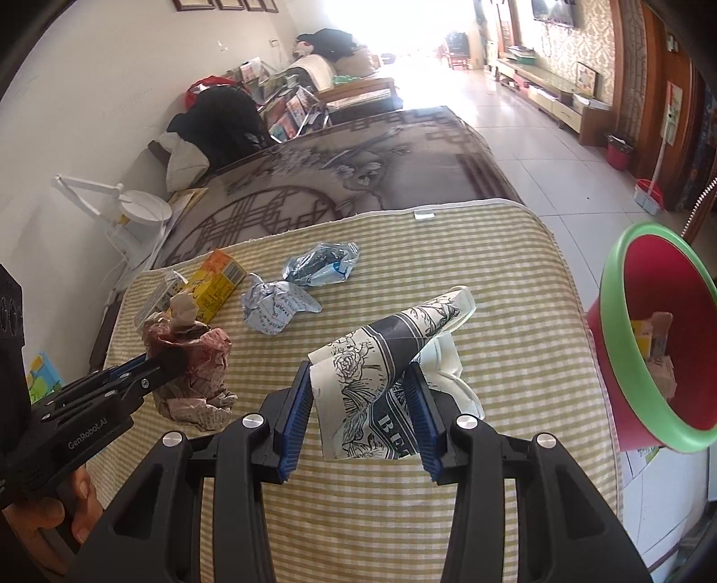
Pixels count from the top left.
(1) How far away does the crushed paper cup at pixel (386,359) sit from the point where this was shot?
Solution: 11.2 cm.
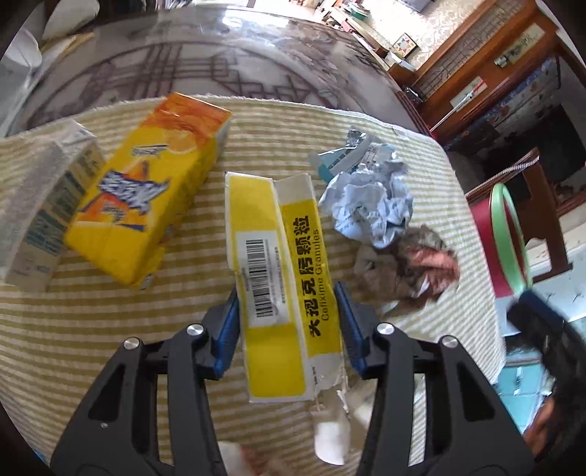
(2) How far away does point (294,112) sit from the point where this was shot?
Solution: 21.5 cm.
